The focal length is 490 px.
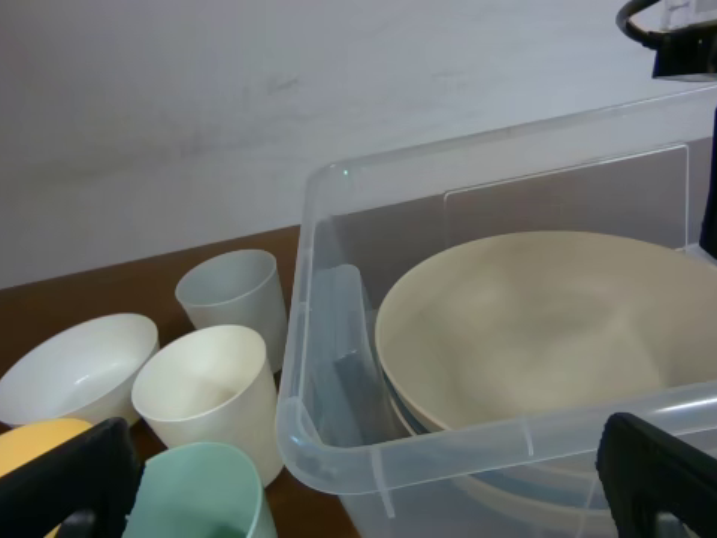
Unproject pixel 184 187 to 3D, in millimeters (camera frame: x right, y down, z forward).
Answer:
(-217, -101, 611)

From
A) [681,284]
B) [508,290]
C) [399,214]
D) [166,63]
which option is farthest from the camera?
[166,63]

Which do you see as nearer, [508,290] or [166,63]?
[508,290]

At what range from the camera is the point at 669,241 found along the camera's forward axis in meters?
0.397

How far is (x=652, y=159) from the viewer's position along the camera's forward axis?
36.1 cm

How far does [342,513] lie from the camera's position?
279 millimetres

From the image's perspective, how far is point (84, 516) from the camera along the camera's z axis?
0.082 metres

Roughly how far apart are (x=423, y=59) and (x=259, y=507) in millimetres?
493

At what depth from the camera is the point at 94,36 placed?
20.70 inches

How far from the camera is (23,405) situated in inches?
15.06

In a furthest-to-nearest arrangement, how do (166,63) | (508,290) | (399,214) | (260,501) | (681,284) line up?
(166,63) → (399,214) → (508,290) → (681,284) → (260,501)

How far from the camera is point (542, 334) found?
313 mm

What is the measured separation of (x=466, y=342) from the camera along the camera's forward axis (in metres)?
0.308

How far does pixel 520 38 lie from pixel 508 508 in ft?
1.679

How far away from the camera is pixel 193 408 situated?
0.305m

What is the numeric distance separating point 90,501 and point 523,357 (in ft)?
0.878

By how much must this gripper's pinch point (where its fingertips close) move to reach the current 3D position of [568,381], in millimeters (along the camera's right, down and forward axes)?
(123, 33, 190)

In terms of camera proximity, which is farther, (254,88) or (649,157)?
(254,88)

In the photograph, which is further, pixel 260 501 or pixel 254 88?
pixel 254 88

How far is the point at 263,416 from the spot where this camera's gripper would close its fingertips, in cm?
19.4

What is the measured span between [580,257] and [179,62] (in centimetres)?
46.3

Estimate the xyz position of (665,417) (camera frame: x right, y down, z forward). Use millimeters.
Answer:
(96, 46, 147)

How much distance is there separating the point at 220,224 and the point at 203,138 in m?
0.113

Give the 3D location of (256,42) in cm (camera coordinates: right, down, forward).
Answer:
(-11.1, -24.6, 52.9)

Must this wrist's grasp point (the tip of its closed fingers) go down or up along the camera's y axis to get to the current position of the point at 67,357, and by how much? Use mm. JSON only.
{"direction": "down", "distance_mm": 44}

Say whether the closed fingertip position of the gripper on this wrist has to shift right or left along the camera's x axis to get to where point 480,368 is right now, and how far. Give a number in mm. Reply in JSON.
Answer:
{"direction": "right", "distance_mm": 73}

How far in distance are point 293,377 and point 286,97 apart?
446 mm
